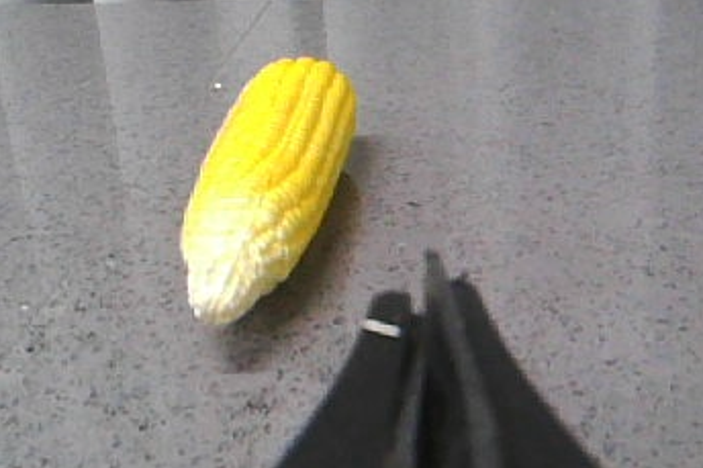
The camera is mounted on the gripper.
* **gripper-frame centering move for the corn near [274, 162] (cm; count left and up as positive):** [+5.1, -7.3]
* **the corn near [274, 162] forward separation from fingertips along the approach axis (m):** 0.215
